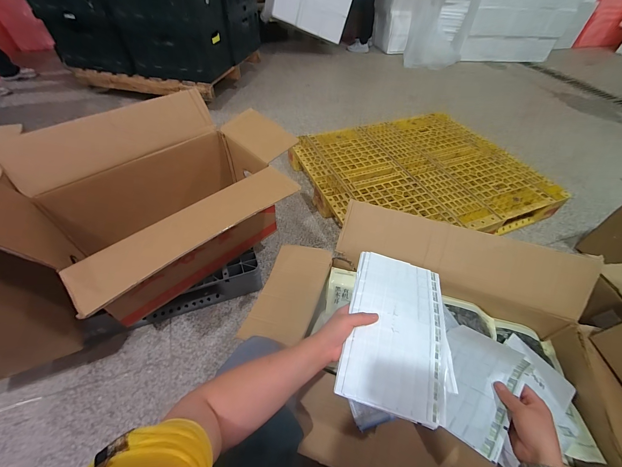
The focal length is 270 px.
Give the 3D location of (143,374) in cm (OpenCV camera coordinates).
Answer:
(-56.9, 47.8, 90.6)

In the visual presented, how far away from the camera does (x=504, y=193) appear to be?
4.645 feet

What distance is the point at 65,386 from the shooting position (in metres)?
0.882

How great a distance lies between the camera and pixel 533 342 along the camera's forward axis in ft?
2.243

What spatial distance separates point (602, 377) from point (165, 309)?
4.105 feet

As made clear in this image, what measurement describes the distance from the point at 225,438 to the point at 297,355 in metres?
0.142

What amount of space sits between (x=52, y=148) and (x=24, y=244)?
33.8cm

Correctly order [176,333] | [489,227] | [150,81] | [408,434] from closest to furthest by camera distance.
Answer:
[408,434] < [176,333] < [489,227] < [150,81]

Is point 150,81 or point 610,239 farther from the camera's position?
point 150,81

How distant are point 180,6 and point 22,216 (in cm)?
170.3

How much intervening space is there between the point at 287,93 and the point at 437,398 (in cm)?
271.6

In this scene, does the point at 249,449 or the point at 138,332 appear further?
the point at 138,332

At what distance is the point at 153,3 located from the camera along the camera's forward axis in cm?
173.4

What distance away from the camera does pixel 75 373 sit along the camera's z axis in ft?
2.956

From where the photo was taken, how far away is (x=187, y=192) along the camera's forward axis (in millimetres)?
1093

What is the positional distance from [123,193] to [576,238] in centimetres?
218.4

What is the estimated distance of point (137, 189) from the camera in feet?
3.163

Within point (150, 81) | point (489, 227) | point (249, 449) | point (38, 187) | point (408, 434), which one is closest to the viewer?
point (249, 449)

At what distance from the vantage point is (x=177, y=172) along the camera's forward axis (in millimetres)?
1029

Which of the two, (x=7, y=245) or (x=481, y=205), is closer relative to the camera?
(x=7, y=245)

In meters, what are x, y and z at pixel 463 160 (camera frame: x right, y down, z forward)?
(0.923, -0.440, 1.609)

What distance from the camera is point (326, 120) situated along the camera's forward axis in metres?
2.251

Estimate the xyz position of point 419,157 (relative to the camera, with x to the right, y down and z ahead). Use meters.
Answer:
(0.651, -0.458, 1.604)
